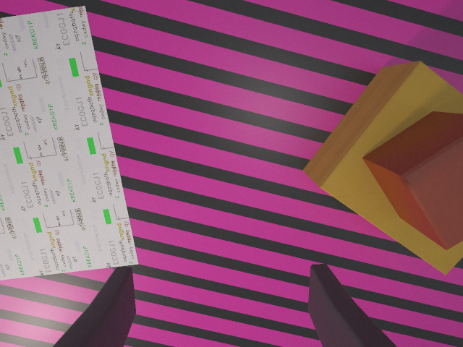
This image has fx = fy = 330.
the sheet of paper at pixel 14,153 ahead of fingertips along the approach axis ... 13.8 cm
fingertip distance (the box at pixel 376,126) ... 14.3 cm
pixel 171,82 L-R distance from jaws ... 3.7 cm left
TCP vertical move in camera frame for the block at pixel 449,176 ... up
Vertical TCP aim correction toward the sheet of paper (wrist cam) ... up
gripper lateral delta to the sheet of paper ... 16.7 cm left
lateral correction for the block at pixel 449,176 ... 11.4 cm right
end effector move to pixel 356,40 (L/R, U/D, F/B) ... 10.1 cm right, 11.9 cm up and 13.7 cm forward
